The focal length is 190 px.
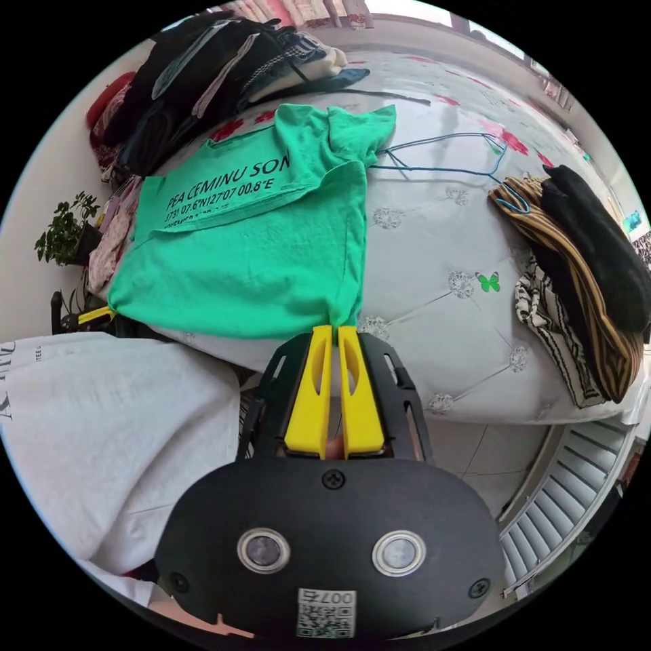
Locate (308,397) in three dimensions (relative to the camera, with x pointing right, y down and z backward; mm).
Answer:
(-7, 27, -75)

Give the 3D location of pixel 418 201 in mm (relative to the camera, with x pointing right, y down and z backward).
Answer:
(116, -163, -189)

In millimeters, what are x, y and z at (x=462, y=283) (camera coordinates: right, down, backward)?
(149, -52, -174)

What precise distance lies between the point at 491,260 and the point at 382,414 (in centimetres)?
23.5

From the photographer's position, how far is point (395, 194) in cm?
19.6

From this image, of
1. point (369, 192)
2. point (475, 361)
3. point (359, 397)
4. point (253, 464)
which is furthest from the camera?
point (369, 192)

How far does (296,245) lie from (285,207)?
6.4 centimetres

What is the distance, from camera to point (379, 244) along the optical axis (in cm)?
19.6

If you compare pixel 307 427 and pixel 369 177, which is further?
pixel 369 177

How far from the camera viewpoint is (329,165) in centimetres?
20.2

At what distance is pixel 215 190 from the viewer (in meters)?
0.241

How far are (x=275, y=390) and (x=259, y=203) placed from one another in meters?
0.248

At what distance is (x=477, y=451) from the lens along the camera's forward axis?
75.8 cm

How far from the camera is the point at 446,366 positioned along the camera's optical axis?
173 millimetres

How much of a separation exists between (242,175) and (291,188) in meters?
0.114

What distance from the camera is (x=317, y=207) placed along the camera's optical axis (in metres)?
0.200

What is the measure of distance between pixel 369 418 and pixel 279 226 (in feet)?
0.747

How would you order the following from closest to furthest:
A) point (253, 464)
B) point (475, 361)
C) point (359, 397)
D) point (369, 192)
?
point (253, 464)
point (359, 397)
point (475, 361)
point (369, 192)

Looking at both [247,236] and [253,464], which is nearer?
[253,464]

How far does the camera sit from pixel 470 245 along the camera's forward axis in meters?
0.174

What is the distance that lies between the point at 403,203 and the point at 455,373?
0.209m

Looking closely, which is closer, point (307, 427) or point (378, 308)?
point (307, 427)

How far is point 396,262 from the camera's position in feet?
0.625
